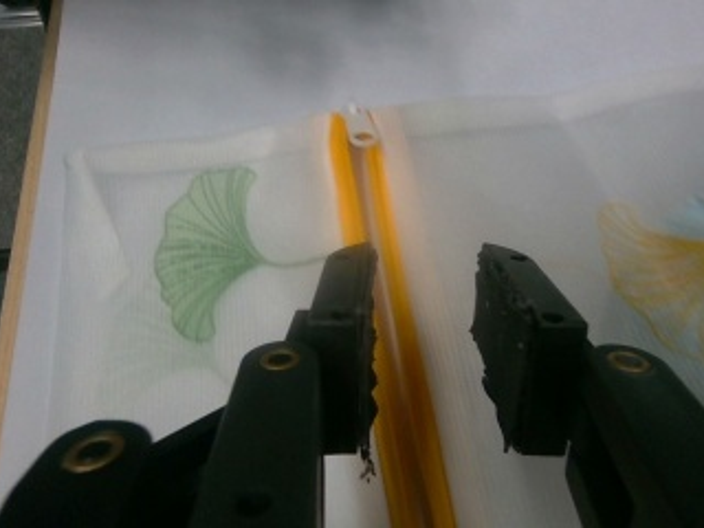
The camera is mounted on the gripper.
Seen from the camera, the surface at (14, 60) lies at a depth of 112.8 cm.
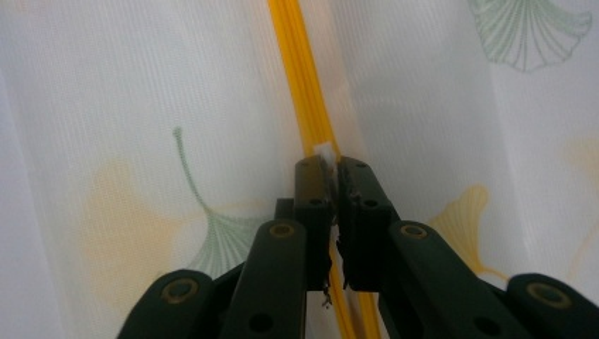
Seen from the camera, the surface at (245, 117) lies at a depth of 11.0 cm.
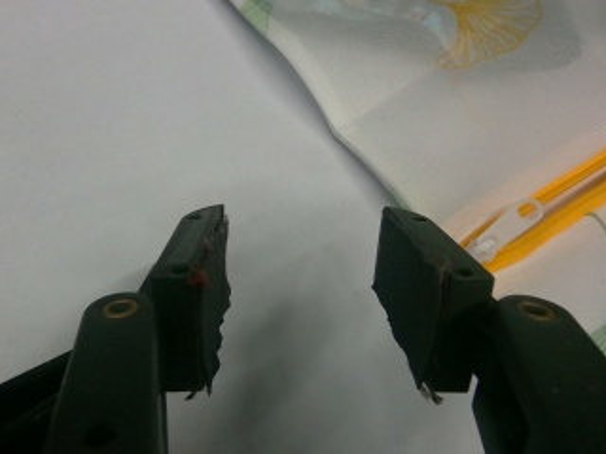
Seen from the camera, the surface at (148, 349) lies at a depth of 6.1 cm.
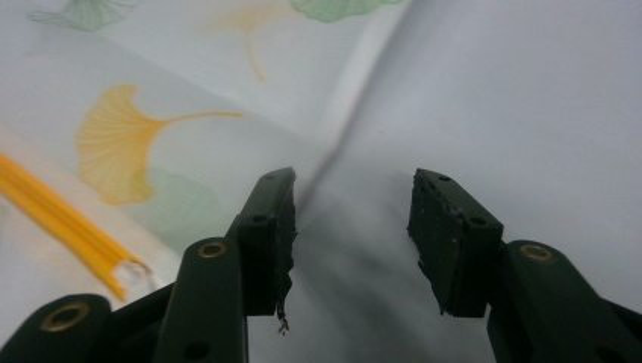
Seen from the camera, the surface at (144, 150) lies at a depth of 13.1 cm.
